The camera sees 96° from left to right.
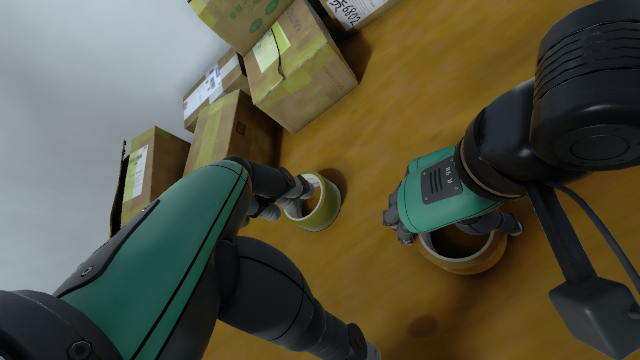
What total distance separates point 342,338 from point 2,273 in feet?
4.702

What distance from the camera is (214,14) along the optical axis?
557 mm

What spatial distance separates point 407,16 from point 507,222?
46.5 centimetres

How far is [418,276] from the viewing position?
376 millimetres

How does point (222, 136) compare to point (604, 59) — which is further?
point (222, 136)

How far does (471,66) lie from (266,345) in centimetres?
54.7

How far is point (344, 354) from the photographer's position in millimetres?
129

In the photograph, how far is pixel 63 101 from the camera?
2.252 feet

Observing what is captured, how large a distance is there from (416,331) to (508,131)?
0.283 metres

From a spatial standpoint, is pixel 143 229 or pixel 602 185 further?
pixel 602 185

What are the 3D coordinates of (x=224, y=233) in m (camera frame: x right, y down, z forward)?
(-0.033, 0.018, 0.099)

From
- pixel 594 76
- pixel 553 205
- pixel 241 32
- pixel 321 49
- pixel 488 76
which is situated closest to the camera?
pixel 594 76

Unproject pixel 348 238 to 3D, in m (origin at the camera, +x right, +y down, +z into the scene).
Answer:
(0.045, 0.092, 0.456)

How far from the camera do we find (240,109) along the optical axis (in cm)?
58.2

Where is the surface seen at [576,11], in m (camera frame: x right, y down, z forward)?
(0.125, -0.082, 0.141)

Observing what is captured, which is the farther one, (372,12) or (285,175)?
(372,12)

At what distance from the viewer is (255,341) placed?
1.585 feet

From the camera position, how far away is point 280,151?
63.3 cm

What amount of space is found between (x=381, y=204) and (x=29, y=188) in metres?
0.983

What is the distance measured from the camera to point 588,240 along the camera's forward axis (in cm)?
29.7

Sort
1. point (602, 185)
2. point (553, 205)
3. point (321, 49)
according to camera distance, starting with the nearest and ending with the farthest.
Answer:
point (553, 205), point (602, 185), point (321, 49)

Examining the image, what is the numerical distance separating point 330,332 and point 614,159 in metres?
0.146

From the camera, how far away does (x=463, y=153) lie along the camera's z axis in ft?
0.668
